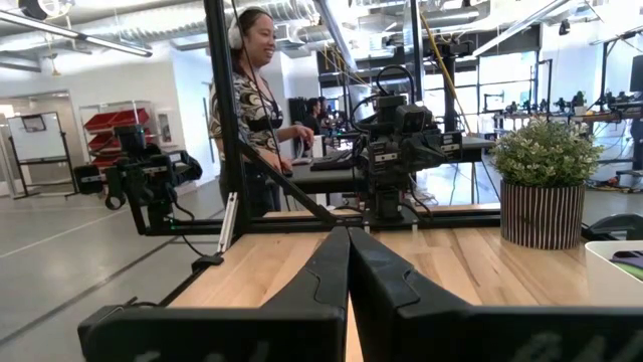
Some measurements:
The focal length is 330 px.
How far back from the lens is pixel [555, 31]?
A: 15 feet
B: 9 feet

A

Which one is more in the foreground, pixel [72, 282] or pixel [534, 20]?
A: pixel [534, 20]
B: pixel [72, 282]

B

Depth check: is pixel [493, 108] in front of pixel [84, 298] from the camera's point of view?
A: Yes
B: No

B

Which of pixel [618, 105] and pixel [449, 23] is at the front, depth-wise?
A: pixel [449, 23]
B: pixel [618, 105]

B

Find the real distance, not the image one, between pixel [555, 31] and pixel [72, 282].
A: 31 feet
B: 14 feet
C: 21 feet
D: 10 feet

C

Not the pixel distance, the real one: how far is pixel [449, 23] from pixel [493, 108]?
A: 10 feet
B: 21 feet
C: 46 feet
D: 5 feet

D

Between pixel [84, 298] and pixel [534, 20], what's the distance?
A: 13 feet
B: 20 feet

B

